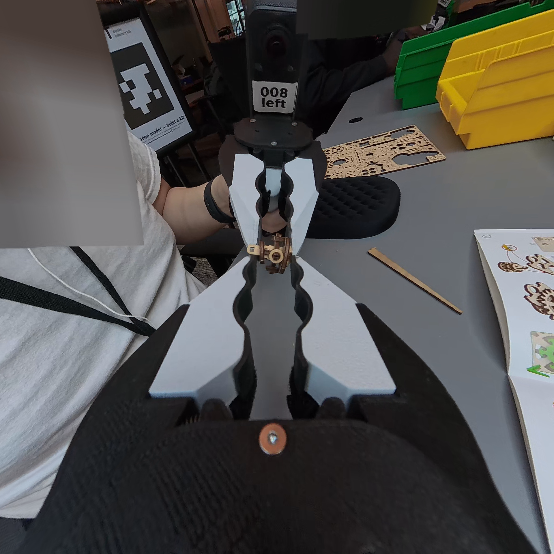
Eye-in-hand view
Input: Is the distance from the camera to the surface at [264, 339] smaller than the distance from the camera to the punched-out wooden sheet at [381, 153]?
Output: Yes
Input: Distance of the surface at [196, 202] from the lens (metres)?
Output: 0.344 metres
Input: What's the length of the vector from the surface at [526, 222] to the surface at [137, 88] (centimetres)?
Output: 87.6 centimetres
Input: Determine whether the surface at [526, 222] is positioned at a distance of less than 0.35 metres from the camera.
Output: Yes
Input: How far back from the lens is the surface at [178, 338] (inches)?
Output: 3.1 inches
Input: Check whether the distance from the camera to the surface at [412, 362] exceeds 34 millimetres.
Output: Yes
